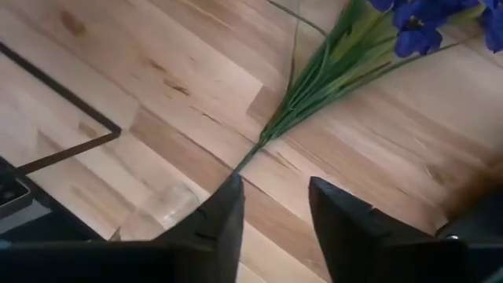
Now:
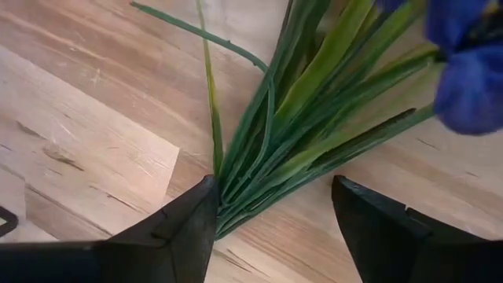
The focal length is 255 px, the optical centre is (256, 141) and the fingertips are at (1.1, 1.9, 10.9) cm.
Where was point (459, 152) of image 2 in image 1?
[413, 94]
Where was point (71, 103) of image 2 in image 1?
[198, 51]
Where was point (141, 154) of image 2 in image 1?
[236, 86]
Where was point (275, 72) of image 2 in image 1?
[330, 40]
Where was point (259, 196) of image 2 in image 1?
[307, 107]
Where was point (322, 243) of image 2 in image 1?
[339, 147]
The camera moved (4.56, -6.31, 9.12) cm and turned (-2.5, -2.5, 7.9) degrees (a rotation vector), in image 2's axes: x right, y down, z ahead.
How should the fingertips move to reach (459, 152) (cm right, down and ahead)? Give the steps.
In image 1: (413, 94)
Lens distortion: small
Without the rotation = (413, 94) rotated by (2.5, 2.5, -7.9) degrees = (421, 58)
Shift in y = 58 - 152 = -94 px
Pixels from centre = 58 - 141 = -83 px
Depth = (focal length × move down - pixels from centre × move ahead) / shift = (255 × (-6.31) - (-83) × 9.12) / (-94) = (-1609.05 - (-756.96)) / (-94) = -852.09 / (-94) = 9.1 cm
Right of the camera = (x - centre x) × depth / focal length = (459 - 256) × 9.1 / 255 = 7.2 cm
Down from the camera = (y - centre y) × depth / focal length = (152 - 141) × 9.1 / 255 = 0.4 cm
From the fingertips = (right, down, depth) - fingertips = (7.2, 0.4, 9.1) - (1.1, 1.9, 10.9) = (6.1, -1.5, -1.8) cm
Between the fingers? no
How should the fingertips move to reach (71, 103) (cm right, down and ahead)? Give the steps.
In image 1: (198, 51)
Lens distortion: small
Without the rotation = (198, 51) rotated by (2.5, 2.5, -7.9) degrees = (196, 47)
Shift in x = 196 - 71 = 125 px
Pixels from centre = 196 - 256 = -60 px
Depth = (focal length × move right - pixels from centre × move ahead) / shift = (255 × 4.56 - (-60) × 9.12) / 125 = (1162.8 - (-547.2)) / 125 = 1710 / 125 = 13.7 cm
Right of the camera ≈ -10.1 cm
Down from the camera ≈ -2.1 cm
From the fingertips = (right, down, depth) - fingertips = (-10.1, -2.1, 13.7) - (1.1, 1.9, 10.9) = (-11.2, -4.0, 2.8) cm
Between the fingers? no
